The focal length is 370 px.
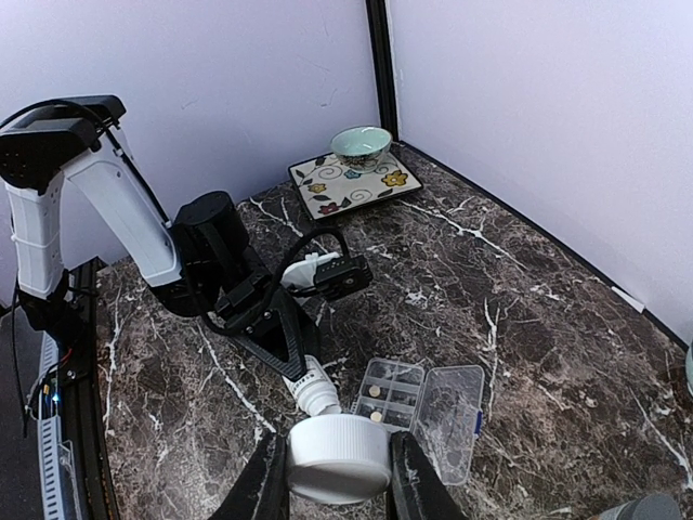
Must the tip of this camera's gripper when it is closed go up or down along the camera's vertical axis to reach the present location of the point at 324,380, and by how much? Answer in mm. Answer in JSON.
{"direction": "down", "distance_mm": 45}

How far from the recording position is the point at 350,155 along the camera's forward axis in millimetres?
643

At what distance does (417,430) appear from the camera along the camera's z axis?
356 millimetres

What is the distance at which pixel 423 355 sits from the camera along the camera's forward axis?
421mm

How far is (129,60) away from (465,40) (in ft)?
1.880

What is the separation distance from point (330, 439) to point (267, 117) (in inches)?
28.41

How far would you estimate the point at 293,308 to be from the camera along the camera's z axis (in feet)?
1.089

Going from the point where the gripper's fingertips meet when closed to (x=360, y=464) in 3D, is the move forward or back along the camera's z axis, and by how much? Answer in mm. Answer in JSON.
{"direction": "back", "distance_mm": 17}

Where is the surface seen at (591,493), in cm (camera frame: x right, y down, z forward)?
(25.8, 23.4, 26.1)

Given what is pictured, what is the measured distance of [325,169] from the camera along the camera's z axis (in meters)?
0.734

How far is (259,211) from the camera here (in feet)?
2.250

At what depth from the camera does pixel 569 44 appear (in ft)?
1.182

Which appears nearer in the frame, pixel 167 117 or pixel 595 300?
pixel 595 300

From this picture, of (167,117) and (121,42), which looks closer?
(121,42)

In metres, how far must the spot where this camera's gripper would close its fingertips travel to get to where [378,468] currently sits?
0.019

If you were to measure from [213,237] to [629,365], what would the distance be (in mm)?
508

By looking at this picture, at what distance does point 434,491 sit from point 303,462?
0.101 ft

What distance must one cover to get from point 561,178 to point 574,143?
62mm

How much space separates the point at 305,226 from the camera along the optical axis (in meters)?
0.630

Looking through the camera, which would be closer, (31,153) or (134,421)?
(31,153)

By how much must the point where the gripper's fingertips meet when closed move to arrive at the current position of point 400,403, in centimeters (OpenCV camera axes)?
(6.8, 10.2, 28.3)

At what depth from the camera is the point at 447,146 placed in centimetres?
70.2

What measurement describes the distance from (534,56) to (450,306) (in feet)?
1.229

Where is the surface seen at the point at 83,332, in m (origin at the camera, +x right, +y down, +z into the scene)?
(-0.417, 0.117, 0.509)

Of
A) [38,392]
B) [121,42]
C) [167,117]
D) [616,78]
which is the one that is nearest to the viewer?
[616,78]

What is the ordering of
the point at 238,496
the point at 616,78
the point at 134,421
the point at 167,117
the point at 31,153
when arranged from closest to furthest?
the point at 238,496 < the point at 31,153 < the point at 616,78 < the point at 134,421 < the point at 167,117

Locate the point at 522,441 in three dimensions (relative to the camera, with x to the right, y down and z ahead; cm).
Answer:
(19.5, 18.8, 32.3)
